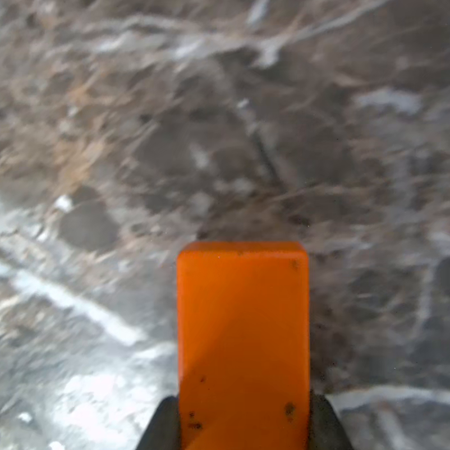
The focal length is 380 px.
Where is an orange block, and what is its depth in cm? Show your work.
Pixel: (241, 283)
Endpoints: (180, 385), (308, 385)
Apparent size = 308 - 180 = 128 px
True size ≈ 2.7 cm
Distance = focal length × true size / apparent size = 380 × 2.7 / 128 = 8.0 cm
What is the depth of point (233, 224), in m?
0.096
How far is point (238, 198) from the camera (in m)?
0.095
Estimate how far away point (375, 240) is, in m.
0.093
